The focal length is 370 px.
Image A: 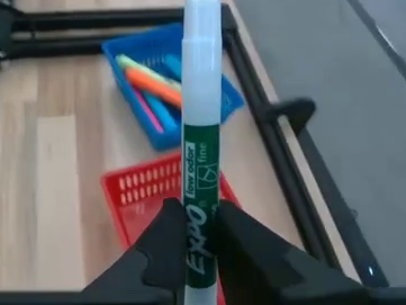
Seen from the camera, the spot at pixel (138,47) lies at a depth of 18.2 inches.
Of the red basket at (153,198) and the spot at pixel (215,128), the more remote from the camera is the red basket at (153,198).
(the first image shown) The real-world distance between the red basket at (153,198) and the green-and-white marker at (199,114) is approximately 12.2 inches.
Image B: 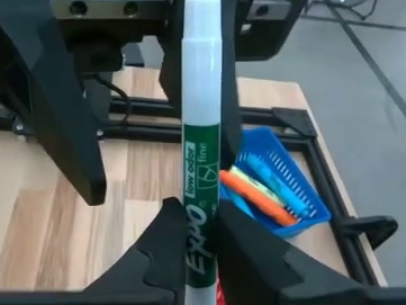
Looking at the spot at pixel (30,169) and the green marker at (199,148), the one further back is the spot at pixel (30,169).
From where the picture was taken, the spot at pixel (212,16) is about 3.3 inches away.
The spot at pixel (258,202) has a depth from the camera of 18.4 inches.
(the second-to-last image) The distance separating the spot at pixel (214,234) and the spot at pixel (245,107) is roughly 16.0 inches.
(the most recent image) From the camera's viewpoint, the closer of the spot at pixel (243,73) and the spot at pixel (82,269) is the spot at pixel (82,269).
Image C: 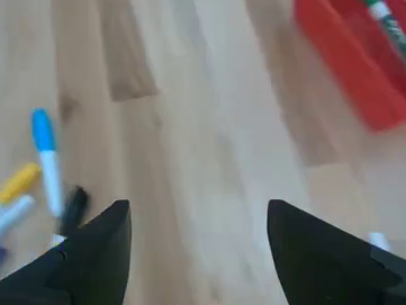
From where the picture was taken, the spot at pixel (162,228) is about 10.3 inches away.
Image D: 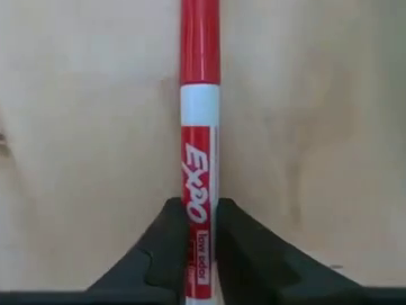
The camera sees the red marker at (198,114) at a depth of 3.8 inches.
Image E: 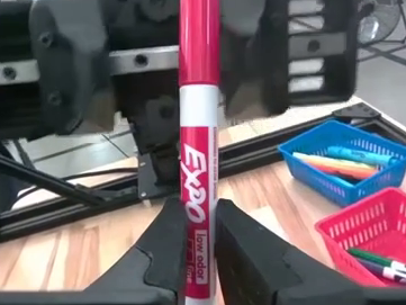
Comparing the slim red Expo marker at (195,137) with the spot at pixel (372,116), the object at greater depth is the spot at pixel (372,116).
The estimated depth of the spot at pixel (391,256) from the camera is 17.4 inches.
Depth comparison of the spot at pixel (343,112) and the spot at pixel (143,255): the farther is the spot at pixel (343,112).
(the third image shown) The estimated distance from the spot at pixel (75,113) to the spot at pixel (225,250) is 6.2 inches.
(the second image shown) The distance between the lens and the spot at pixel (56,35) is 3.8 inches.
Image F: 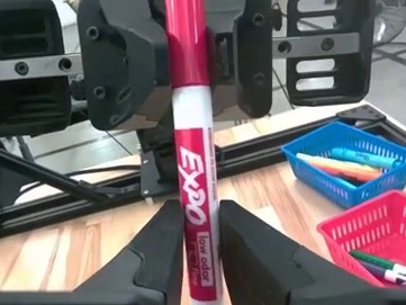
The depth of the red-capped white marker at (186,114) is 4.0 inches.
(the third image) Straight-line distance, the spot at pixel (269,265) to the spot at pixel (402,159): 5.1 inches.
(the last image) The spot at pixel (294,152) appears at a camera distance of 23.8 inches.
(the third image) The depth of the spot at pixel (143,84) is 11.8 inches.
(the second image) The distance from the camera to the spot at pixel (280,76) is 91.8 inches.
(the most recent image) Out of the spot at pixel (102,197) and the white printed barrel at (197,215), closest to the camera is the white printed barrel at (197,215).
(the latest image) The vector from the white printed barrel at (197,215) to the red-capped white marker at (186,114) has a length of 1.1 inches.
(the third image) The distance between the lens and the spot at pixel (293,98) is 11.9 inches.
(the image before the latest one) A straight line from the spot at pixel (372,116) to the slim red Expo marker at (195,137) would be 25.5 inches long.
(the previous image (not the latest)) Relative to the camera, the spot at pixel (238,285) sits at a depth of 3.2 inches.
